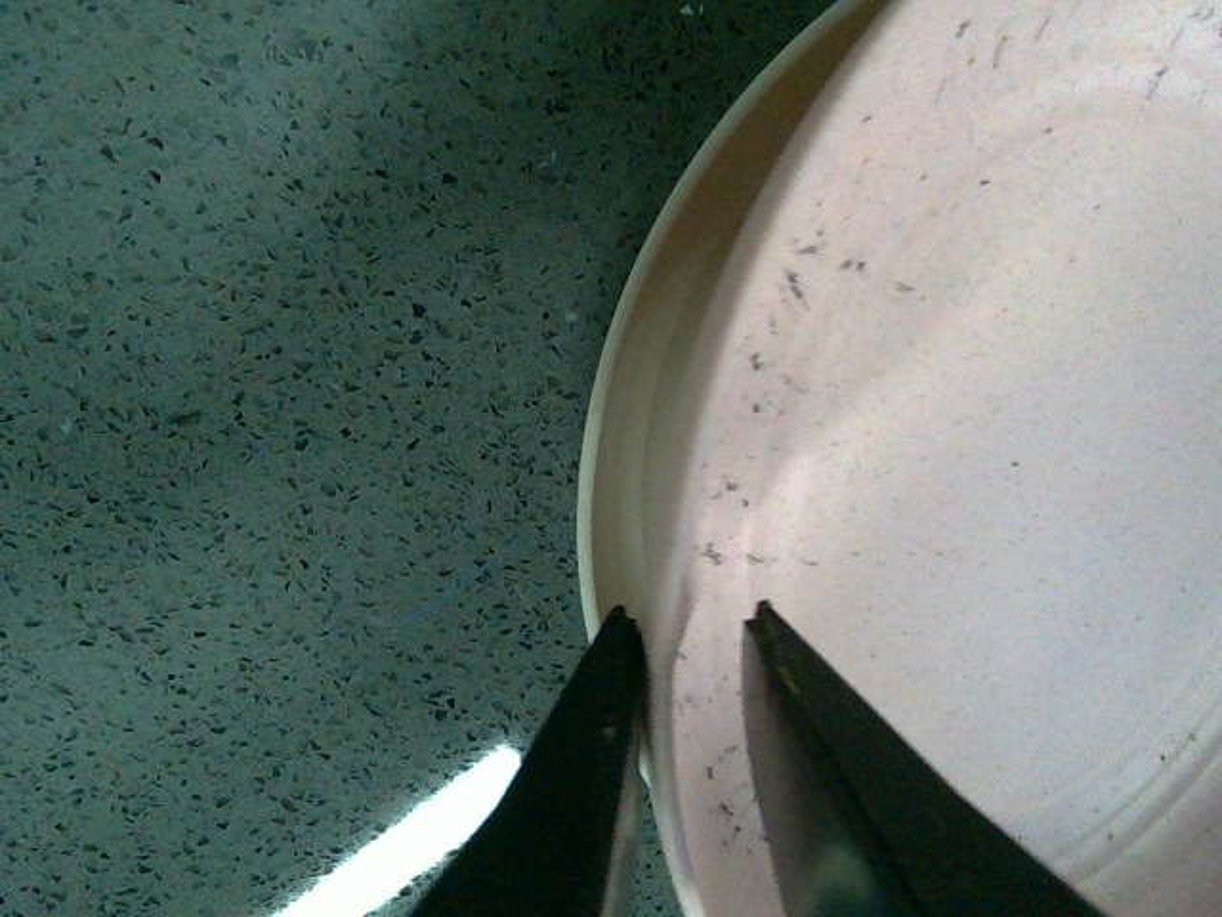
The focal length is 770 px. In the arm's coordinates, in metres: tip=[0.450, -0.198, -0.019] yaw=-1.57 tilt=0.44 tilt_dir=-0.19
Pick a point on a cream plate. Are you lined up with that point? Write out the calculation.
Cream plate: at (913, 409)
Where the gripper would land: (676, 630)
Gap right in the picture ~ 0.044 m
Gap up in the picture ~ 0.030 m
Picture right, in the arm's axes = (cos(yaw), sin(yaw)) = (cos(-1.57), sin(-1.57)) = (0.001, -1.000)
Picture up, in the arm's axes = (-sin(yaw), cos(yaw)) = (1.000, 0.001)
Move = gap right * picture right + gap up * picture up = 0.044 * (0.001, -1.000) + 0.030 * (1.000, 0.001) = (0.030, -0.044) m
New position = tip + move = (0.450, -0.198) + (0.030, -0.044) = (0.480, -0.242) m
Distance to move = sqrt(0.030**2 + (-0.044)**2) = 0.053 m
Lined up (within 0.02 m)? 0.053 >= 0.02, so no
